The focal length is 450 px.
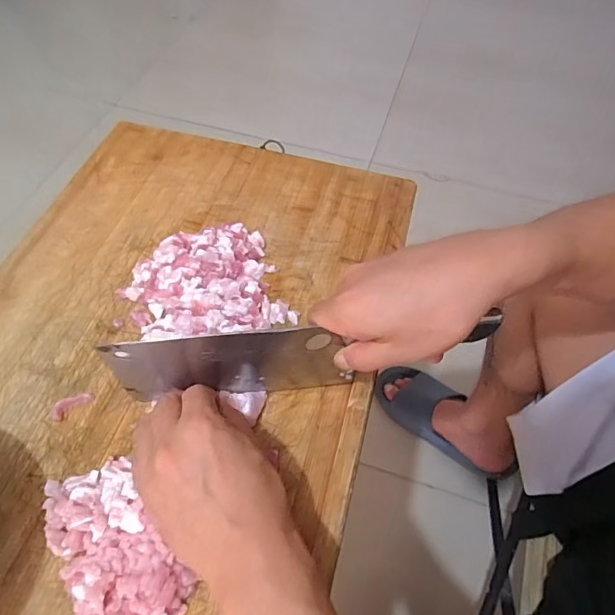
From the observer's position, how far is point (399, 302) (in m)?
0.274

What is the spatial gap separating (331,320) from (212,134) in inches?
46.57

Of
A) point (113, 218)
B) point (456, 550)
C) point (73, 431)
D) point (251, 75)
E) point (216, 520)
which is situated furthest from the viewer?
point (251, 75)

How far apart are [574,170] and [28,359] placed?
1.544m

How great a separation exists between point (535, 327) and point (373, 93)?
1297 mm

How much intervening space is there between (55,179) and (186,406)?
1183mm

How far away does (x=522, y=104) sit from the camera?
4.461 ft

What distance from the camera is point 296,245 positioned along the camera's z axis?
0.479 m

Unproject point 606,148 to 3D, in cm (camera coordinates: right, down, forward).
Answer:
(92.9, -49.4, 139.5)

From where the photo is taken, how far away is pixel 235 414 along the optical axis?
1.154 feet

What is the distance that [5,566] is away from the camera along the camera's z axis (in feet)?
1.037

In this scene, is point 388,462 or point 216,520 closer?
point 216,520

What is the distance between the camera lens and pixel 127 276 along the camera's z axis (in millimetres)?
453

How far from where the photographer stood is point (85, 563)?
0.306 meters

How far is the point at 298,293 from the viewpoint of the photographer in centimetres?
44.6

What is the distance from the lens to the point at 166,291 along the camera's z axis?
427mm

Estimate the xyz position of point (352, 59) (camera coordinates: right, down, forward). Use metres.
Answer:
(0.143, -0.793, 1.438)

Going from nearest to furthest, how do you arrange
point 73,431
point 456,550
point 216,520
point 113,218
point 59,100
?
1. point 216,520
2. point 73,431
3. point 113,218
4. point 456,550
5. point 59,100

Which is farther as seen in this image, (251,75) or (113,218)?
(251,75)

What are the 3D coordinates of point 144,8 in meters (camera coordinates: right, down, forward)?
(-0.555, -1.016, 1.527)

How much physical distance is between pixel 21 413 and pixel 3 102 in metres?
1.431

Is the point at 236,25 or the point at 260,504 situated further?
the point at 236,25

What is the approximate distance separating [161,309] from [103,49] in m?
1.517
